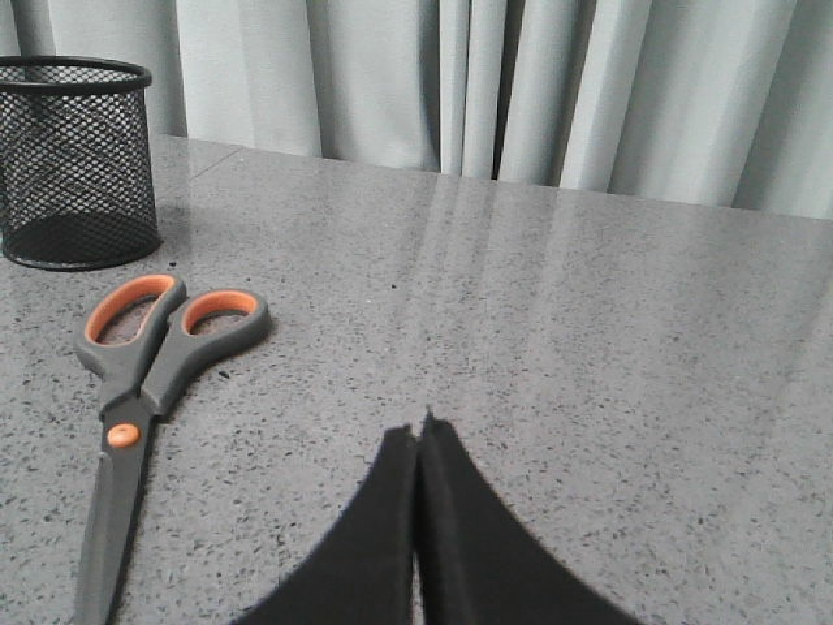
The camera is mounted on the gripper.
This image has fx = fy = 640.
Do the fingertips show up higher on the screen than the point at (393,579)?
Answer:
yes
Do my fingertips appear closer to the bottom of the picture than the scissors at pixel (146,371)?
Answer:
yes
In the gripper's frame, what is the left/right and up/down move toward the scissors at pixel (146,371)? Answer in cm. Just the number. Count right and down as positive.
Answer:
(-10.8, 4.6)
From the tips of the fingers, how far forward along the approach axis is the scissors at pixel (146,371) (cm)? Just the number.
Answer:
13.2
